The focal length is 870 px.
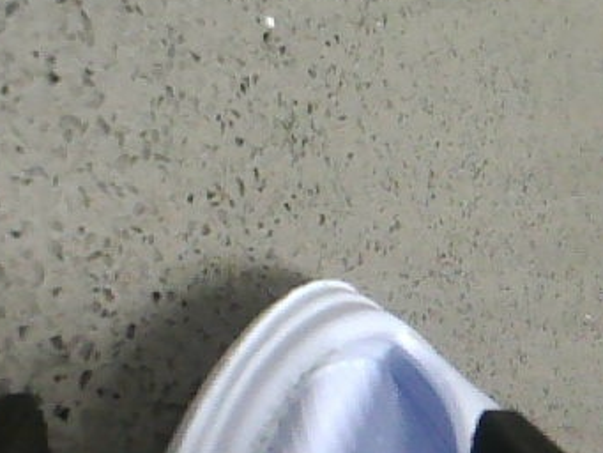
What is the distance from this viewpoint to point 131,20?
15.2 cm

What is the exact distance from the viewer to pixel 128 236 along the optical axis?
14.8 centimetres

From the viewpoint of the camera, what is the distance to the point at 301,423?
0.150m

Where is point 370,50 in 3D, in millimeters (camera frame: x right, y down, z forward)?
(17, -43, 216)

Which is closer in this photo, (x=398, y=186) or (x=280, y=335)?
(x=280, y=335)

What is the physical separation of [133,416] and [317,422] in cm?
3.2

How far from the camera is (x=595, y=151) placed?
345mm

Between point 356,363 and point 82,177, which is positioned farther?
point 356,363

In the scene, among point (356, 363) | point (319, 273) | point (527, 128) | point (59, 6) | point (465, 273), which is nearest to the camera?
point (59, 6)

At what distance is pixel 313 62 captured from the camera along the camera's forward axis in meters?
0.196

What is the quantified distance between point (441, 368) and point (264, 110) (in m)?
0.063

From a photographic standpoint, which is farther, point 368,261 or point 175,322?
point 368,261

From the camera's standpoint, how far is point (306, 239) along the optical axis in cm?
19.0

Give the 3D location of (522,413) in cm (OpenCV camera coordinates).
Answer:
(6.8, 5.8, 27.4)

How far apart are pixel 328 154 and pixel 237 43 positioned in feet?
0.119

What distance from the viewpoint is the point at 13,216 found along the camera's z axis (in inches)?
5.11

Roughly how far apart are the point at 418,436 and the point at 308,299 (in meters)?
0.039

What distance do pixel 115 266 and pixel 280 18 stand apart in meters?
0.071

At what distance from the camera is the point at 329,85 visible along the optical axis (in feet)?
0.659

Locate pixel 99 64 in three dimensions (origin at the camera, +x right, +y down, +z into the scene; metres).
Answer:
(-0.034, -0.027, 0.146)

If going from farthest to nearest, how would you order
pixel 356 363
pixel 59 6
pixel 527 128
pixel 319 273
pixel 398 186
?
1. pixel 527 128
2. pixel 398 186
3. pixel 319 273
4. pixel 356 363
5. pixel 59 6

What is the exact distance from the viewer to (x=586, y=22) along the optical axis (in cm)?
34.5
